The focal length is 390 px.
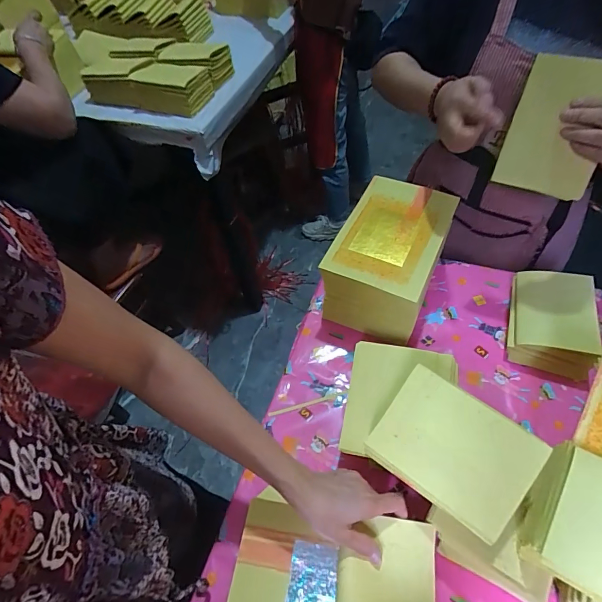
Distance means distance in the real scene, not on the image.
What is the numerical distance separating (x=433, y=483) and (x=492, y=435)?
83 mm

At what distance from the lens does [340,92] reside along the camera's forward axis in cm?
136.7

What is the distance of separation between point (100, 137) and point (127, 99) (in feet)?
0.886

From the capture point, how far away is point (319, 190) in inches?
66.36

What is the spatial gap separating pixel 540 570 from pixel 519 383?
266 millimetres

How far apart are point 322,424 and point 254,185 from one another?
1.461m

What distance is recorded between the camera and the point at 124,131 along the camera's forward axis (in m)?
1.042

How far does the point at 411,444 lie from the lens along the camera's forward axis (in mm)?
443

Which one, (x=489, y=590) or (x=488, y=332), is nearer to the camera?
(x=489, y=590)

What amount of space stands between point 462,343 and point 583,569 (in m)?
0.347

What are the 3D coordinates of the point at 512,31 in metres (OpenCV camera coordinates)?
(0.314, -0.399, 0.551)

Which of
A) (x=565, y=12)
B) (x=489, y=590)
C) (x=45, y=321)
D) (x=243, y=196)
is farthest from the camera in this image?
(x=243, y=196)

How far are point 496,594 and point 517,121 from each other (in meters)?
0.607

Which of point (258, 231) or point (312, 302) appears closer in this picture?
point (312, 302)

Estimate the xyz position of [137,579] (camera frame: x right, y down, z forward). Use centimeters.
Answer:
(-15.0, 25.8, 36.8)

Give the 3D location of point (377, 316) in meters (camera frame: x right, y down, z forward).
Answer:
(0.126, 0.025, 0.620)

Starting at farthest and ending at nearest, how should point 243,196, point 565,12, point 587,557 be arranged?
point 243,196
point 565,12
point 587,557

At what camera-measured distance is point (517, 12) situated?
53.9 cm

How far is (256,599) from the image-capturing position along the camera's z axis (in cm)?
45.4

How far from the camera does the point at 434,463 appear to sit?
1.406ft

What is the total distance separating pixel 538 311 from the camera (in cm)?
60.9

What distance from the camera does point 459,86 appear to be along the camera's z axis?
1.670ft
